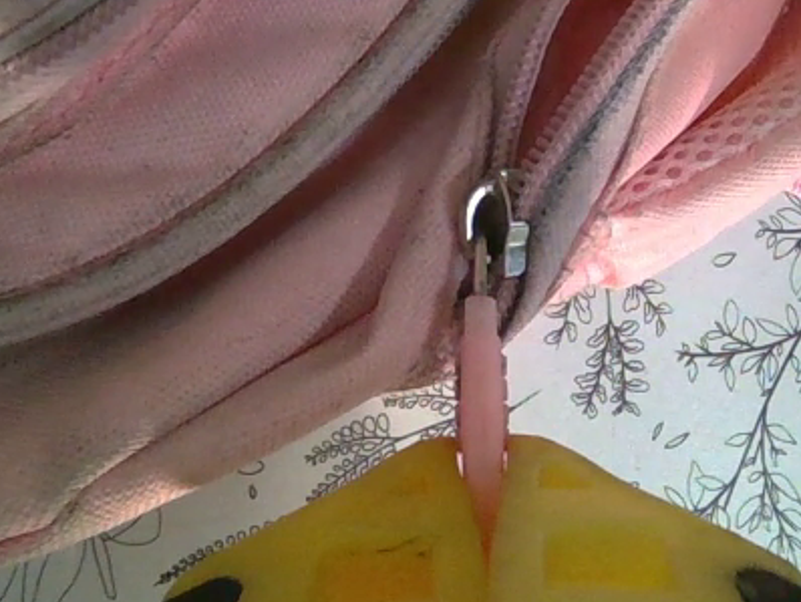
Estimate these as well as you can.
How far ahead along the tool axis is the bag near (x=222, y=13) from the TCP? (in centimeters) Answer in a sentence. The fingertips would draw even with the bag near (x=222, y=13) after a forward move of 3.5 centimeters.
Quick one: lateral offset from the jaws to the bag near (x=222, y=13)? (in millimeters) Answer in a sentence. To line the gripper up with the bag near (x=222, y=13), it needs to move 35 millimeters to the left.
